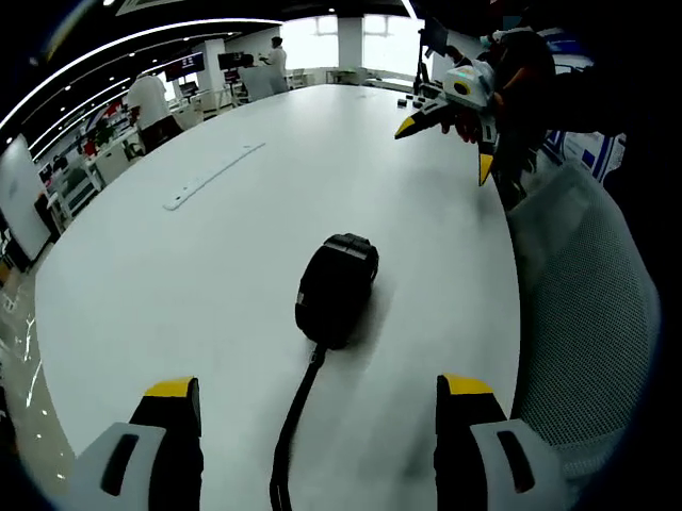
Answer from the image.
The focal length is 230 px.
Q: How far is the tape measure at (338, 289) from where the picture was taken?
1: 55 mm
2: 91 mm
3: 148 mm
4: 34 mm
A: 3
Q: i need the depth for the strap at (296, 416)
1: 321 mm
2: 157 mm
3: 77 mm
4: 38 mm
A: 2
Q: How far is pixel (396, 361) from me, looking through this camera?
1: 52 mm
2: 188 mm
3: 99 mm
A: 2
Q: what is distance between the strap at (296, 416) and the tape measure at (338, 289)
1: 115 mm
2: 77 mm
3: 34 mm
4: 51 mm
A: 1
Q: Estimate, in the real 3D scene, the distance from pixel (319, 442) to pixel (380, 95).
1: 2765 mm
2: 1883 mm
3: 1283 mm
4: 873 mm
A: 3
